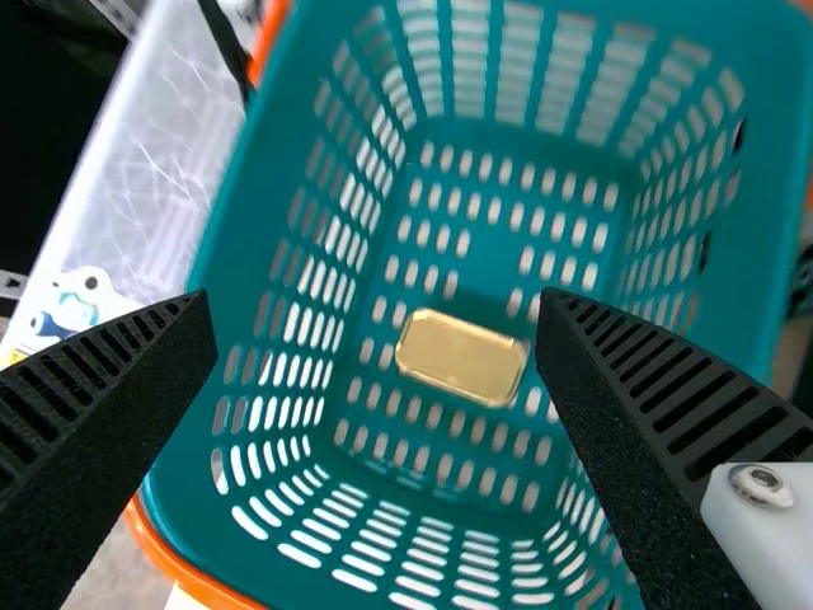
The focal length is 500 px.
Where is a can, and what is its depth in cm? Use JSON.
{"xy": [460, 360], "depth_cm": 36.0}
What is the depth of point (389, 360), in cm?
42.1
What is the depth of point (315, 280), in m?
0.348
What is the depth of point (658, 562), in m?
0.077
